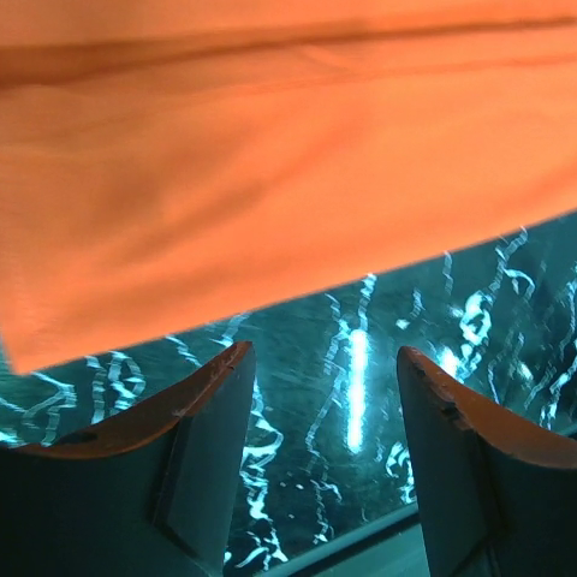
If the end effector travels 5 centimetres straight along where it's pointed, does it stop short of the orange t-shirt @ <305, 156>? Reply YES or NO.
YES
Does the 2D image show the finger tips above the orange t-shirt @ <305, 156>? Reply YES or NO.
NO
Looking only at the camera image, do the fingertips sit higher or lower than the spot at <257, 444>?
higher
